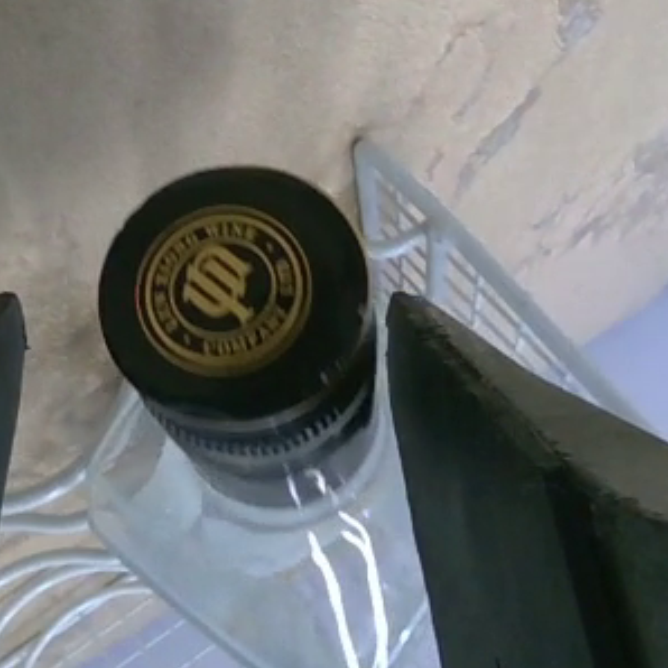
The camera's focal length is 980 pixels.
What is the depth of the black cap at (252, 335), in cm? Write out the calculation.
True size ≈ 2.7 cm
Endpoints: (108, 345), (372, 328)
Apparent size = √((372 - 108)² + (345 - 328)²) = 265 px
Distance = focal length × true size / apparent size = 980 × 2.7 / 265 = 10.0 cm
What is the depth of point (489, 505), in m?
0.10
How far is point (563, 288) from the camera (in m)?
0.42
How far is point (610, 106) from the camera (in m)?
0.28
